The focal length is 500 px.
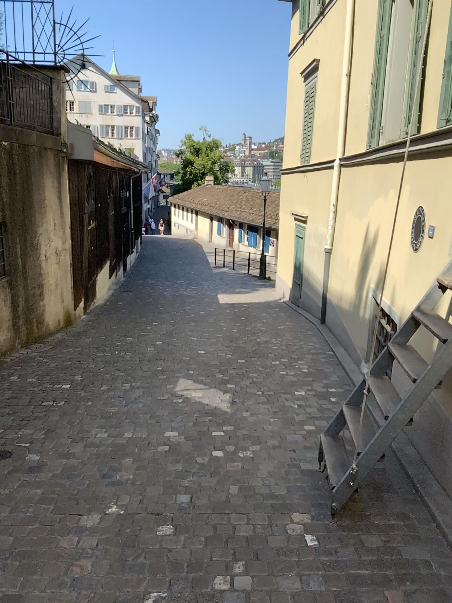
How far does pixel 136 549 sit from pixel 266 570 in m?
0.62

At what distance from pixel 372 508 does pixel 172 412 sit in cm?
198

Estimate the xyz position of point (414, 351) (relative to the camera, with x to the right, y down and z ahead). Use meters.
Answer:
(1.22, 0.33, 3.26)

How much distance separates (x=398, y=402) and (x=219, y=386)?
2658mm

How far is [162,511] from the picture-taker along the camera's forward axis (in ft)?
8.83

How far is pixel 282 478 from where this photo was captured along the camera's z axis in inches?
121

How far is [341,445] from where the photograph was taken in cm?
310

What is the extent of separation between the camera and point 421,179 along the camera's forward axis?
12.7 feet

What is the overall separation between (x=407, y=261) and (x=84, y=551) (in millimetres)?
2965

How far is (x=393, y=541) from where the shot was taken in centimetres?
243

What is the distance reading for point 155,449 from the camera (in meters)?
3.48

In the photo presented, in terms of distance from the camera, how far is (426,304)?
2793mm

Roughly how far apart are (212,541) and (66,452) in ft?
4.75

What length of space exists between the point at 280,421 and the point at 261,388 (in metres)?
0.86

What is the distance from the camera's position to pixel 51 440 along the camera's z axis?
12.0ft

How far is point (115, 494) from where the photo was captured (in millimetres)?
2857

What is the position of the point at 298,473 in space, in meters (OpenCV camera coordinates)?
(0.45, 1.08, 3.13)

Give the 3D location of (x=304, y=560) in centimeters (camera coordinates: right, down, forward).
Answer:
(35, 118, 228)
